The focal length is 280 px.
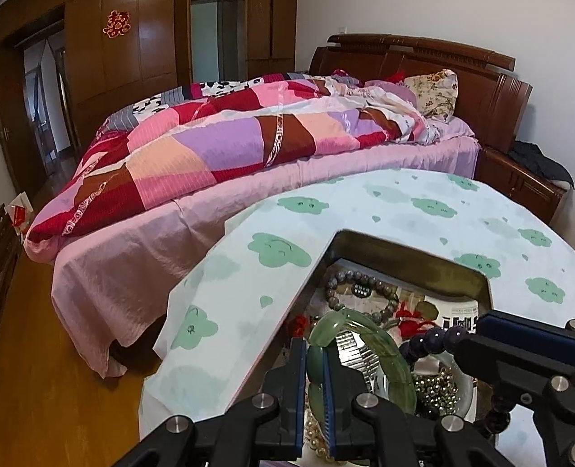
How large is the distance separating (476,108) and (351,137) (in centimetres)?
96.7

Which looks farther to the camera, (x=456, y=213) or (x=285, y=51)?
(x=285, y=51)

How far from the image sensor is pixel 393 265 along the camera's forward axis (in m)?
0.24

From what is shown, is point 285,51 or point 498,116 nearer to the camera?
point 498,116

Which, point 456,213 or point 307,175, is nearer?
point 456,213

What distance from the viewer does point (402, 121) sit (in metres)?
1.07

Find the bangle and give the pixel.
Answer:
(363,347)

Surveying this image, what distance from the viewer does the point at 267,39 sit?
104.79 inches

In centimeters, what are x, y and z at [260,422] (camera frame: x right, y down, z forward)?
(-0.9, 5.2, 6.4)

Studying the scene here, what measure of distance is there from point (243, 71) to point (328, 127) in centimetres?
244.8

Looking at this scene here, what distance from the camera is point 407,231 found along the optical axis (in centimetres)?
31.7

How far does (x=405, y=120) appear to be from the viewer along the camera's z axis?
1.08 m

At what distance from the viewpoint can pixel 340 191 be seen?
1.256 feet

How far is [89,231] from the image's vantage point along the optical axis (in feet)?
1.93

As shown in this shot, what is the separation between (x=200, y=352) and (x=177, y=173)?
595 millimetres

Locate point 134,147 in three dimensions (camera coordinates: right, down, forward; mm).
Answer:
(-516, -306, 804)

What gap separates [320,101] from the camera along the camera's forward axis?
1099mm

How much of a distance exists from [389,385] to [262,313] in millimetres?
132
